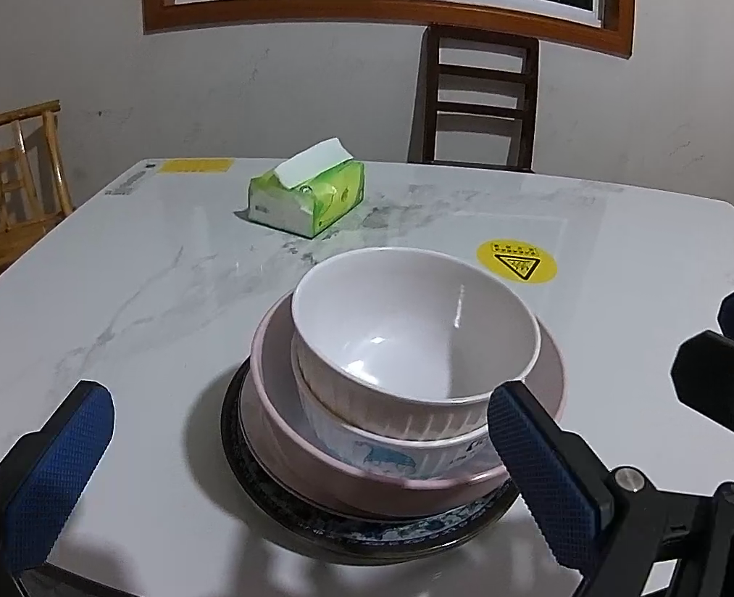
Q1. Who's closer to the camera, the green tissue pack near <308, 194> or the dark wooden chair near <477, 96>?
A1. the green tissue pack

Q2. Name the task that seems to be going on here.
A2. Stacking or unstacking bowls

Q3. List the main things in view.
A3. Bowls, plate, tissue pack, table, chairs, stickers, gripper

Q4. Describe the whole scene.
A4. A stack of bowls sits on a dark patterned plate on a white marbled table, with gripper fingers on either side. A green tissue pack and yellow stickers are also on the table. Chairs stand around it, near a pale wall with a wood-framed window.

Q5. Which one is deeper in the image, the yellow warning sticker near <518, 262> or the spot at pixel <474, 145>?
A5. the spot at pixel <474, 145>

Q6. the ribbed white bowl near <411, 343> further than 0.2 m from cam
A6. yes

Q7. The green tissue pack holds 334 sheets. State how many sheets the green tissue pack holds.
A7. 334 sheets

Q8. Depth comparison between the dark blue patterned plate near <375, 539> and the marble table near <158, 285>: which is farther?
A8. the marble table

